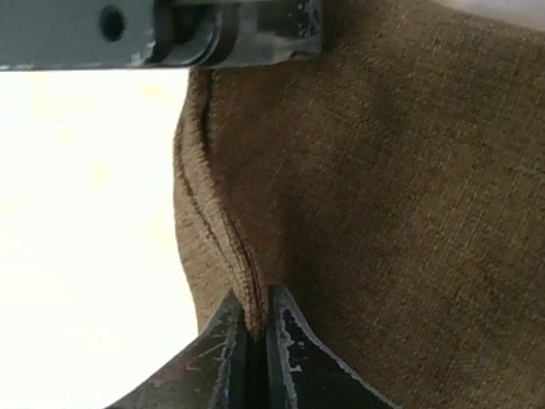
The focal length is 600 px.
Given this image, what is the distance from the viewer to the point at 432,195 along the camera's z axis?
0.153 meters

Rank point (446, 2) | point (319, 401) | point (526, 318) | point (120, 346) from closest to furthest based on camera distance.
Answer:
1. point (319, 401)
2. point (526, 318)
3. point (446, 2)
4. point (120, 346)

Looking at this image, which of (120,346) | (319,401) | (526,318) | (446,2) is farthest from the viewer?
(120,346)

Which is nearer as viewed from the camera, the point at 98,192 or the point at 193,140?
the point at 193,140

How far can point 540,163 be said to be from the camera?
0.462ft

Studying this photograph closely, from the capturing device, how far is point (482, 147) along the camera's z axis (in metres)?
0.148

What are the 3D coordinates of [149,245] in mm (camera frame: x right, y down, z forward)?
(-42, 14, 206)

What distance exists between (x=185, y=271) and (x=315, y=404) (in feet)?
0.338

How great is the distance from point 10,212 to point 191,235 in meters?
0.118

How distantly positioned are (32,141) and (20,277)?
0.055 meters

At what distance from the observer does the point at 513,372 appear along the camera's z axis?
0.139m

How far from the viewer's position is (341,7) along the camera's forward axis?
16.6 centimetres

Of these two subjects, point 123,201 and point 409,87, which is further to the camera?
point 123,201

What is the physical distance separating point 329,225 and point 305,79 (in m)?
0.042

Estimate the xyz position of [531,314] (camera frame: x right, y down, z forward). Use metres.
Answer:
(0.061, 0.026, 0.138)

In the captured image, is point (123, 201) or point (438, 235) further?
point (123, 201)

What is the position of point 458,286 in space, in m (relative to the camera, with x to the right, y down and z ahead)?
(0.046, 0.020, 0.147)

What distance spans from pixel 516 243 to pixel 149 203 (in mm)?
121

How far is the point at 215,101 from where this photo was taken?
0.541ft

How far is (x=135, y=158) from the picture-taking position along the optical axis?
213 millimetres

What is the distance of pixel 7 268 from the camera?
0.243 m

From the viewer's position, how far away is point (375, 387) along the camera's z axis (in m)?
0.155

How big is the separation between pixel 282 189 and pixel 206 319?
1.70 inches
